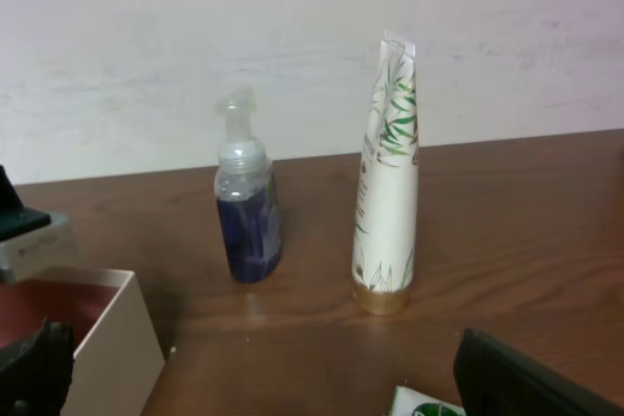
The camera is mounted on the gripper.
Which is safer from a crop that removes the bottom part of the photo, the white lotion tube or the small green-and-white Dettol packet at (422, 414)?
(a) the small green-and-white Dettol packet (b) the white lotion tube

b

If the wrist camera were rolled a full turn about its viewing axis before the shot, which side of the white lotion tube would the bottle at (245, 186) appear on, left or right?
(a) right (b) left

b

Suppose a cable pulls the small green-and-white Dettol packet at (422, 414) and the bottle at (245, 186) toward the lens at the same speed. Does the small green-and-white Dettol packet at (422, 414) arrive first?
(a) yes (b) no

a

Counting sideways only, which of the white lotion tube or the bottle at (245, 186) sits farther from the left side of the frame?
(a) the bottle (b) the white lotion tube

b

